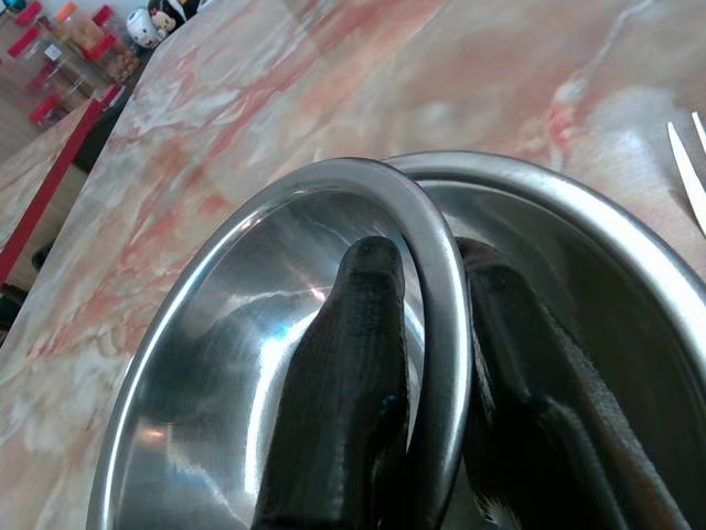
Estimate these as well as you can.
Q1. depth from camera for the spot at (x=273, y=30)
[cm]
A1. Looks like 44.6 centimeters.

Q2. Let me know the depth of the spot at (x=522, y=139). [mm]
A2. Approximately 184 millimeters.

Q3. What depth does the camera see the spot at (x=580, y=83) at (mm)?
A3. 183 millimeters or so.

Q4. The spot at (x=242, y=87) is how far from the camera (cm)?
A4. It's about 40.5 centimeters away.

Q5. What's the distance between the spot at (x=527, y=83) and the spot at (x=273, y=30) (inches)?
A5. I get 13.0 inches.

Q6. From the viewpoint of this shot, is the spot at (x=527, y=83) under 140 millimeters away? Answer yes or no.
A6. No.

